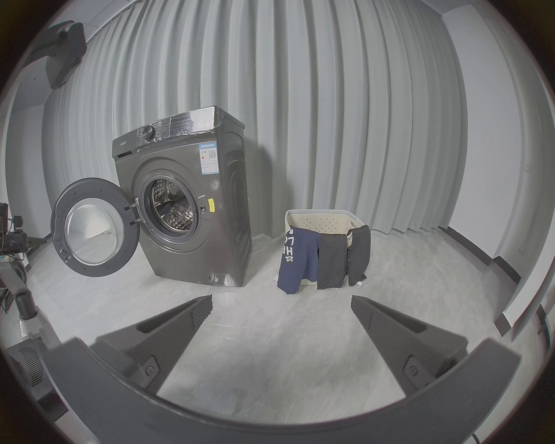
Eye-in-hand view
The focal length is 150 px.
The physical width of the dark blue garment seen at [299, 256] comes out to 16 cm.
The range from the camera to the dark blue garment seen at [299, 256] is 63 cm.
